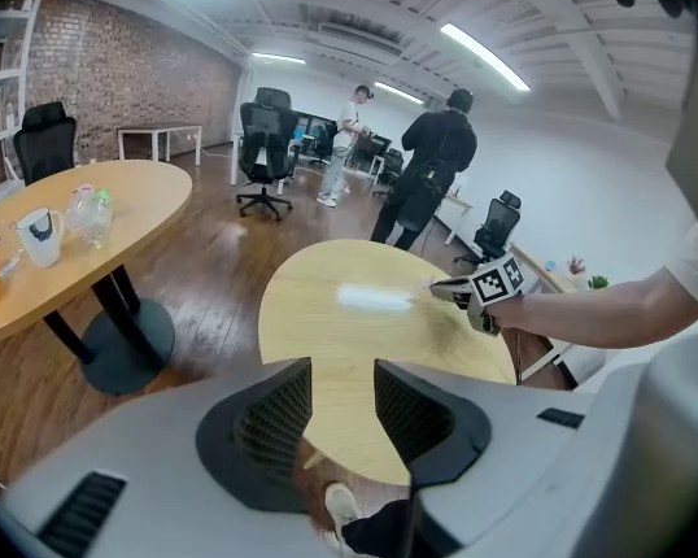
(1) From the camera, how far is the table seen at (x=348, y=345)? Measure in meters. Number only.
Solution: 0.32
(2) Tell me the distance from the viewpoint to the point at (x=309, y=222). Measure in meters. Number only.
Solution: 2.16
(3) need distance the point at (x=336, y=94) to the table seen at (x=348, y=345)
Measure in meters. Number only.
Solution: 5.83
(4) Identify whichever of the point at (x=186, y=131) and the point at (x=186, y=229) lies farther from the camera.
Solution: point at (x=186, y=131)
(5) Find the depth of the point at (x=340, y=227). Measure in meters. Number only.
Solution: 2.30
